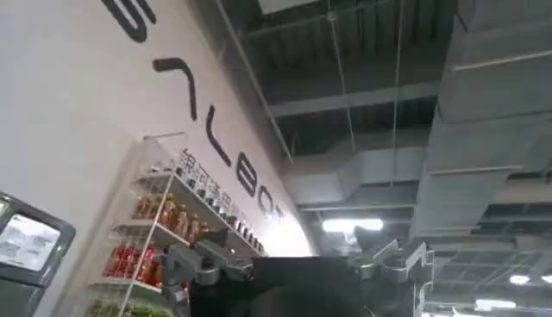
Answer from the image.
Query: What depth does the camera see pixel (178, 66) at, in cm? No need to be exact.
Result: It's 267 centimeters away.
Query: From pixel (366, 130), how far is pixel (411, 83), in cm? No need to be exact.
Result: Straight line: 146 centimeters.
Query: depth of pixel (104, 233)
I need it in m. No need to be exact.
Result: It's about 1.75 meters away.
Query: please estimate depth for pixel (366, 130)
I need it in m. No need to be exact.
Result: About 4.94 meters from the camera.
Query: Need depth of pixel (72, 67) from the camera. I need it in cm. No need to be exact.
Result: 168 centimeters or so.
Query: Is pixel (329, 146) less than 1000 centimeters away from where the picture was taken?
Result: Yes
